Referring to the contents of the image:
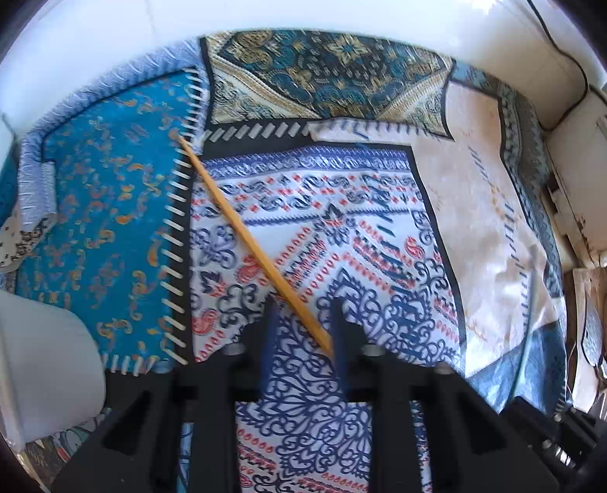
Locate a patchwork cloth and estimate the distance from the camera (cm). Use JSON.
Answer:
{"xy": [111, 213], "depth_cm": 13.2}

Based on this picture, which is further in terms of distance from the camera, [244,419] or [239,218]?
[239,218]

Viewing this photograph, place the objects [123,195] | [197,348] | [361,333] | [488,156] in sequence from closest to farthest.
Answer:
1. [361,333]
2. [197,348]
3. [123,195]
4. [488,156]

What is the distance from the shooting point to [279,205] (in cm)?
14.6

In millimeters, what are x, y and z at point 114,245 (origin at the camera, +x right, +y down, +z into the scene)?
(-130, -1, 126)

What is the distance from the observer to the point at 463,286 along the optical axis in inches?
5.57

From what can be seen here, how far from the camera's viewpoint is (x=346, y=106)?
188 millimetres

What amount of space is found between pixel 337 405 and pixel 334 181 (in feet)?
0.469

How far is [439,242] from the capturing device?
0.152 meters

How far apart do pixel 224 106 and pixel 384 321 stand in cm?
20.9

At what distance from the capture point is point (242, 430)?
0.102m

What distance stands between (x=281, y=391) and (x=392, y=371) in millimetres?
73

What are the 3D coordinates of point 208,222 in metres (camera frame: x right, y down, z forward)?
(-0.059, -0.015, 0.138)

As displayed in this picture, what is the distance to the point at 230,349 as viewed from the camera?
0.258 ft

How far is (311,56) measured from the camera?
6.13 inches

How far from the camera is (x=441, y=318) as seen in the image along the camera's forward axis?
5.19 inches

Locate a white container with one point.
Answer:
[41, 364]

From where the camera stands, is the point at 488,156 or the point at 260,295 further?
the point at 488,156

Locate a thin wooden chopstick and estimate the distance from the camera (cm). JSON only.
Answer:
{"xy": [242, 232], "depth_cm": 13.5}

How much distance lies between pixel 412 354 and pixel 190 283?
0.140 meters
